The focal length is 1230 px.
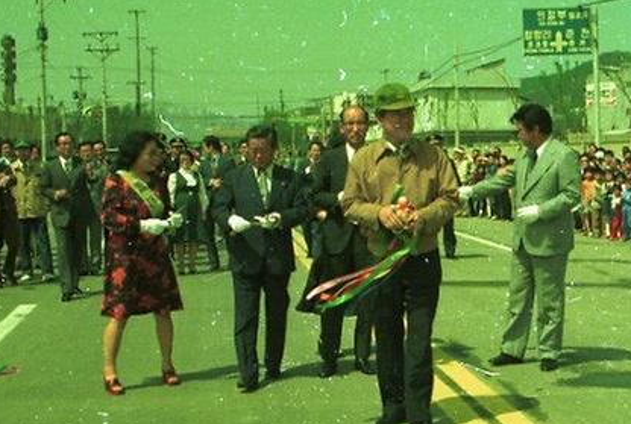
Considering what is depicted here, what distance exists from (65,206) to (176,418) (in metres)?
8.00

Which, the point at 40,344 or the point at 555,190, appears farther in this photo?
the point at 40,344

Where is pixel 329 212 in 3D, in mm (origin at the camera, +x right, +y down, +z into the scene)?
(104, 6, 8782)

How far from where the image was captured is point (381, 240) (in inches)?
284

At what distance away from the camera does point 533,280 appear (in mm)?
9589

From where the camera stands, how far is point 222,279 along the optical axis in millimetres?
17536

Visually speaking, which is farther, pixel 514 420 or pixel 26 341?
pixel 26 341

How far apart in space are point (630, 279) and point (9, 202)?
861 cm

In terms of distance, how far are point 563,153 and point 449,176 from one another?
2537 mm

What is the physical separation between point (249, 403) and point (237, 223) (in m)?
1.30

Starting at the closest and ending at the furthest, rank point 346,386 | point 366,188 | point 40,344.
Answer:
point 366,188, point 346,386, point 40,344

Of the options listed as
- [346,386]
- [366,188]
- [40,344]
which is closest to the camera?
[366,188]

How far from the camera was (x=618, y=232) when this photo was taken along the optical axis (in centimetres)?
2533

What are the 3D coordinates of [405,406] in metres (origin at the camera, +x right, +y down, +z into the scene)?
(0.54, 1.16, 7.26)

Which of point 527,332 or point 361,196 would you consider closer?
point 361,196

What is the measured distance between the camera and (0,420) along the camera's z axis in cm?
794

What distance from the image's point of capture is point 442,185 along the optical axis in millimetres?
7246

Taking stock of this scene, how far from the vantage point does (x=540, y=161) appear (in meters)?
9.60

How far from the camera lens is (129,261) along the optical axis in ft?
29.2

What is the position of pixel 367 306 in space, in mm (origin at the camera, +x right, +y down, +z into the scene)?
(379, 687, 8859)

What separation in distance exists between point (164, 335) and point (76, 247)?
668 centimetres

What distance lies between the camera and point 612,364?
30.9 ft

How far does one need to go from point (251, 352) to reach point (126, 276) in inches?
41.7
